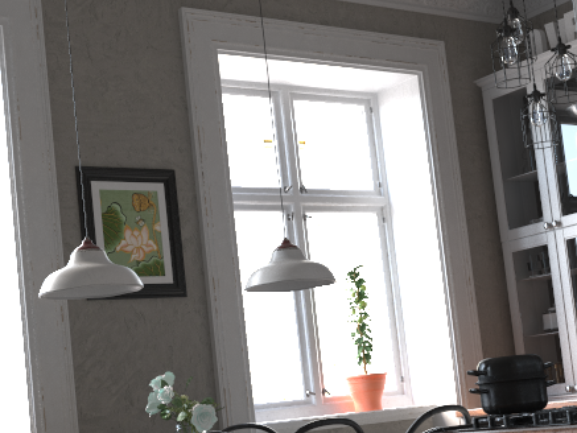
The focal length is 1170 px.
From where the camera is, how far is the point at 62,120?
5.35 meters

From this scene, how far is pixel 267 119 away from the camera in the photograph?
11070 mm

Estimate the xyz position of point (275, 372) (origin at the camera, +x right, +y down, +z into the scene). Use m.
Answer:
(-0.12, 1.42, 10.56)

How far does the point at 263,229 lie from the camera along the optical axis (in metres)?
10.8

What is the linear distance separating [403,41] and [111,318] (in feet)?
8.10

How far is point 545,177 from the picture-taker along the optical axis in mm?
6515

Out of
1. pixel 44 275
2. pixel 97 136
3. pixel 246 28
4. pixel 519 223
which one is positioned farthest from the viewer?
pixel 519 223

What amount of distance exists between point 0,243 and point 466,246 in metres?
2.71

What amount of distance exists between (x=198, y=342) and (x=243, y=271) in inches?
198

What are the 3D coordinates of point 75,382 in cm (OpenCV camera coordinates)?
(-94, 73, 513)

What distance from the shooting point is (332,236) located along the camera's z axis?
11248 millimetres

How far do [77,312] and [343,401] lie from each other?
1859mm

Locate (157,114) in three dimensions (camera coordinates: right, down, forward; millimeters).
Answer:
(-629, -490, 5659)

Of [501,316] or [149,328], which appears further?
[501,316]

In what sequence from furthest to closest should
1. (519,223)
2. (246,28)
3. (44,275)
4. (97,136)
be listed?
(519,223) > (246,28) > (97,136) > (44,275)

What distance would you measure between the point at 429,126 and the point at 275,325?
14.3ft

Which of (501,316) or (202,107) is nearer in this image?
(202,107)

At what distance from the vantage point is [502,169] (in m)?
6.80

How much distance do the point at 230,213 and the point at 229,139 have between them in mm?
5059

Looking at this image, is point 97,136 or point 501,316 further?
point 501,316

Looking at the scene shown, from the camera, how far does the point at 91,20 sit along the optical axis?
555cm

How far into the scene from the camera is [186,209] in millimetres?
5647

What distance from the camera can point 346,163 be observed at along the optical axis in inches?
454
